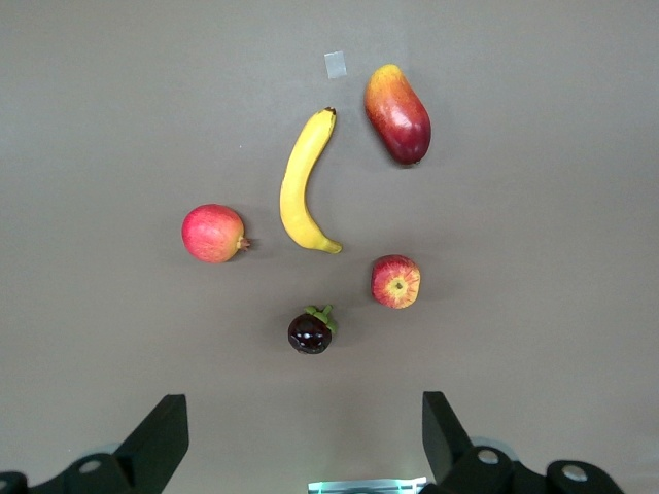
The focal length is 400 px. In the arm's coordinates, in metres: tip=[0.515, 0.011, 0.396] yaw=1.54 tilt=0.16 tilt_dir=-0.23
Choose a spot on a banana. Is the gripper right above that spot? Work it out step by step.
Banana: pixel (302, 185)
Spot straight below the gripper: (334, 224)
Offset right in the picture ≈ -0.039 m
Offset up in the picture ≈ 0.057 m
Picture right, in the arm's axes = (cos(yaw), sin(yaw)) = (cos(1.54), sin(1.54)) = (0.031, 1.000)
Picture up, in the arm's axes = (-sin(yaw), cos(yaw)) = (-1.000, 0.031)
Move = offset right · picture right + offset up · picture up = -0.039 · (0.031, 1.000) + 0.057 · (-1.000, 0.031) = (-0.058, -0.037) m
Goal = tip + move = (0.515, 0.011) + (-0.058, -0.037) = (0.457, -0.026) m
Distance to move = √((-0.058)² + (-0.037)²) = 0.069 m
Lined up (within 0.02 m)? 0.069 ≥ 0.02, so no
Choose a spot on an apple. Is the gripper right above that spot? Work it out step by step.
Apple: pixel (395, 281)
Spot straight below the gripper: (334, 224)
Offset right in the picture ≈ 0.079 m
Offset up in the picture ≈ -0.064 m
Picture right, in the arm's axes = (cos(yaw), sin(yaw)) = (cos(1.54), sin(1.54)) = (0.031, 1.000)
Picture up, in the arm's axes = (-sin(yaw), cos(yaw)) = (-1.000, 0.031)
Move = offset right · picture right + offset up · picture up = 0.079 · (0.031, 1.000) + (-0.064) · (-1.000, 0.031) = (0.066, 0.077) m
Goal = tip + move = (0.515, 0.011) + (0.066, 0.077) = (0.581, 0.088) m
Distance to move = √(0.066² + 0.077²) = 0.101 m
Lined up (within 0.02 m)? 0.101 ≥ 0.02, so no
